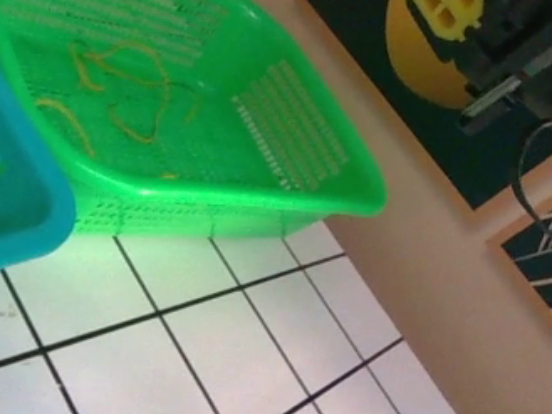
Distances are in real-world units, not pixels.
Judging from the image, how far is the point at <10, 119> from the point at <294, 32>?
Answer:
The straight-line distance between the point at <10, 119> and the point at <294, 32> is 53.6 cm.
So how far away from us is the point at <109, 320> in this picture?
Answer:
The depth of the point at <109, 320> is 40.7 cm.
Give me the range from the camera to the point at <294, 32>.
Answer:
The estimated depth of the point at <294, 32> from the camera is 78.4 cm.
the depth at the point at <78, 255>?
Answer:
The point at <78, 255> has a depth from the camera of 42.0 cm.
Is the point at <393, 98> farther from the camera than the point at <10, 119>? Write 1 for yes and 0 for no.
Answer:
1
